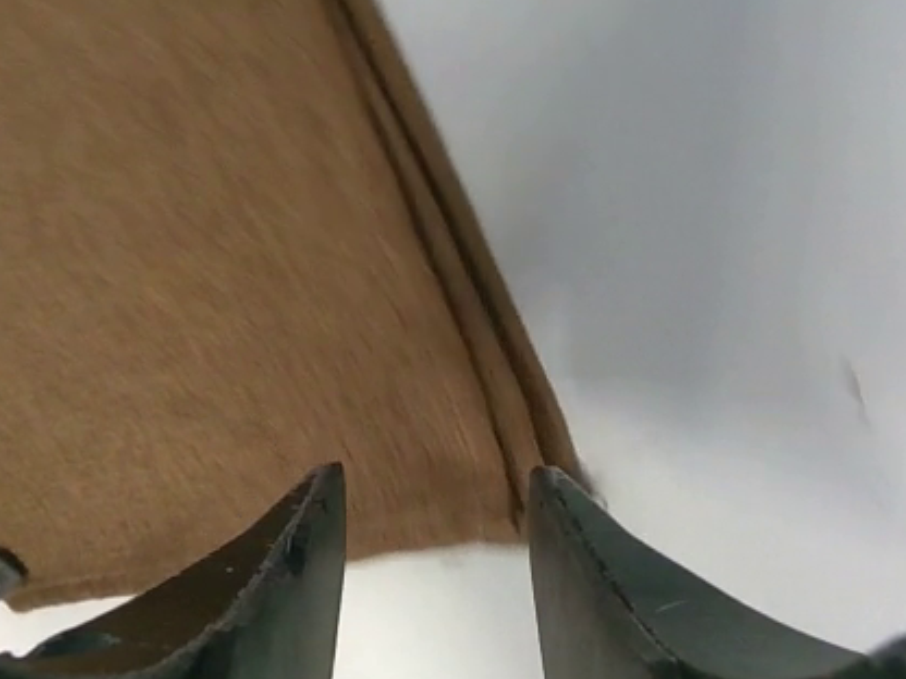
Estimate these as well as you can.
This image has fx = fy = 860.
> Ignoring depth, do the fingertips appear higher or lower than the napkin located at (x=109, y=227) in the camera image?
Lower
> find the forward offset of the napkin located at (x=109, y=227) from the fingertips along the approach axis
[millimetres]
85 mm
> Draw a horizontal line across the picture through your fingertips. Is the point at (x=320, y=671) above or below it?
Below
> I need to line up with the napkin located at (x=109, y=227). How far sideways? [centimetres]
Left 8.2 cm
